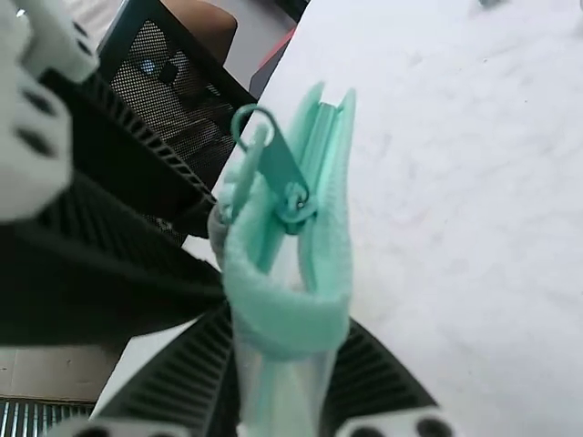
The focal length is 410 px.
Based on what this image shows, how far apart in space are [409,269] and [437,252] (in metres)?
0.02

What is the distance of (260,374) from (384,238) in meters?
0.14

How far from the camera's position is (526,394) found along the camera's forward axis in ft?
0.49

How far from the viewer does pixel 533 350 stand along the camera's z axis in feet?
0.51

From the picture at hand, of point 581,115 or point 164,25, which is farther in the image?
point 164,25

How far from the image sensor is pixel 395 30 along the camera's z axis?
0.988 feet

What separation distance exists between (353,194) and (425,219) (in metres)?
0.06

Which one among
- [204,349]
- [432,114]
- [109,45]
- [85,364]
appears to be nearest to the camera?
[204,349]

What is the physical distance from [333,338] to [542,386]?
0.10 m

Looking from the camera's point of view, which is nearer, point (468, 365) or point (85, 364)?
point (468, 365)

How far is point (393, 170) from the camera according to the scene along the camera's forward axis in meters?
0.24

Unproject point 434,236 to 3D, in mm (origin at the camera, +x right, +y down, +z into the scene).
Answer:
(72, 8, 206)

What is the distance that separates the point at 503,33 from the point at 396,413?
8.57 inches

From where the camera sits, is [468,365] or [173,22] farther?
[173,22]

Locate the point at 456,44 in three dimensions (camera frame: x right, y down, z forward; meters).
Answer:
(0.098, -0.105, 0.245)

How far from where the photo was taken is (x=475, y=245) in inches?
7.40

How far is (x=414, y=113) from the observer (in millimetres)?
249

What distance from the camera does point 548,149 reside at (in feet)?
0.59

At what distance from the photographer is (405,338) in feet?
0.65

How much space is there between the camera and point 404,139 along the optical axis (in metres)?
0.25

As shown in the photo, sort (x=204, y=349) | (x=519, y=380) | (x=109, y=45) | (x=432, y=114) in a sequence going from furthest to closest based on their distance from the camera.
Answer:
1. (x=109, y=45)
2. (x=432, y=114)
3. (x=519, y=380)
4. (x=204, y=349)

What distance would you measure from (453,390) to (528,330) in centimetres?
3.9

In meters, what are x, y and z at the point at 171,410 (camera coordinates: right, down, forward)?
(-0.024, 0.038, 0.083)
